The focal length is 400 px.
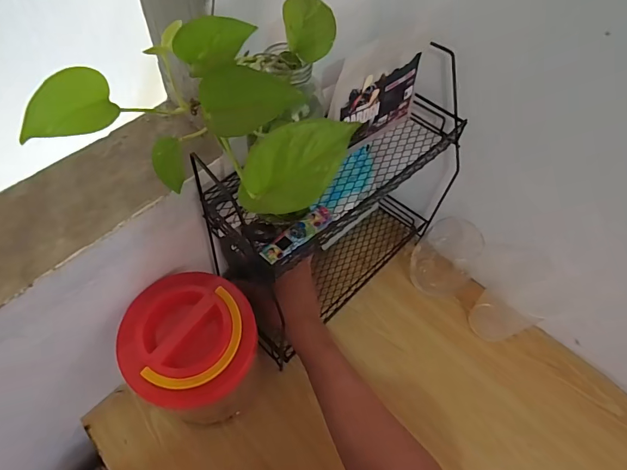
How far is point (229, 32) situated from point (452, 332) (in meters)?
0.52

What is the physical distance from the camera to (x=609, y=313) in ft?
1.71

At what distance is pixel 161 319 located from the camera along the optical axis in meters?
0.39

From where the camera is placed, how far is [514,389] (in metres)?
0.56

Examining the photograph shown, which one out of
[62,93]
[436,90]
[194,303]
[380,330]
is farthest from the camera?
[380,330]

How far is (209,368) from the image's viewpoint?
0.38m

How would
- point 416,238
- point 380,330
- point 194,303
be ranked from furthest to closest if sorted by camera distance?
1. point 416,238
2. point 380,330
3. point 194,303

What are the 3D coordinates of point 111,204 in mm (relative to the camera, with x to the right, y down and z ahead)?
(-191, -29, 359)

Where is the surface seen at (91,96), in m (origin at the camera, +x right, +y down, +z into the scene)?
(-0.124, -0.077, 0.210)

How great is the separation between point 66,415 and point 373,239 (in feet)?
1.64

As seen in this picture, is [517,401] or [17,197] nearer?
[17,197]

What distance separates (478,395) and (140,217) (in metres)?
0.48

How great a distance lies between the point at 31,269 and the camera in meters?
0.31

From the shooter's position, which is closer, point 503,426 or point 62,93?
point 62,93

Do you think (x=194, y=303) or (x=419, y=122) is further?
(x=419, y=122)

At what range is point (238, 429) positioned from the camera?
19.94 inches

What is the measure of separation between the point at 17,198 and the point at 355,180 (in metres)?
0.35

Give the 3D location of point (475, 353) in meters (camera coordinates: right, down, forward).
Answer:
(0.225, 0.166, 0.576)

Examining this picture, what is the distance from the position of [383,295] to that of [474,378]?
0.530 feet

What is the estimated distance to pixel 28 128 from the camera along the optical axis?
0.641 feet

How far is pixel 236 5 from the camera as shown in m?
0.29

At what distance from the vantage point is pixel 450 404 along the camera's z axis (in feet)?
1.76

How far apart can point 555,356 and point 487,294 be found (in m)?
0.12
